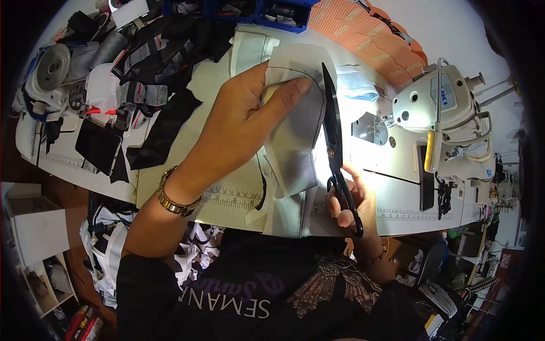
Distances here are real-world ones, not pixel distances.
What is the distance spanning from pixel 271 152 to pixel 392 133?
0.286 metres

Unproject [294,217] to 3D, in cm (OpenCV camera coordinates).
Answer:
(4.3, 5.9, 25.4)

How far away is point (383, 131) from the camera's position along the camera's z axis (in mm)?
288

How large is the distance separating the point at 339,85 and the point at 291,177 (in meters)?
0.209

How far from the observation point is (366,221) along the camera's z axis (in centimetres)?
19.9

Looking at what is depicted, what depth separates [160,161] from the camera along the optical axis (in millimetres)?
228

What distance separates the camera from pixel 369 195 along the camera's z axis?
0.203 m

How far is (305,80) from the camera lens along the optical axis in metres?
0.122

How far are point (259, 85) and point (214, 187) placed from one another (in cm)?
17.1

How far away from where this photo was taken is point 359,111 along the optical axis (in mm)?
282

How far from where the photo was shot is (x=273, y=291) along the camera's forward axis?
0.178 metres

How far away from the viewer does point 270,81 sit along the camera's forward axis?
0.118 meters

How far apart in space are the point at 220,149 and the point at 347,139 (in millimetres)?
240

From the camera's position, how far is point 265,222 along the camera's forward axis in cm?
25.6

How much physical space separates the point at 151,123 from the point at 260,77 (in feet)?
0.721

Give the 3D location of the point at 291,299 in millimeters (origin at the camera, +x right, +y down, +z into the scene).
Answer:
(31, 150, 177)

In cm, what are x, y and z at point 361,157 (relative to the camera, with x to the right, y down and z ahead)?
(17.5, -3.8, 28.2)

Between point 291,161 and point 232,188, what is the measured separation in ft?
0.313
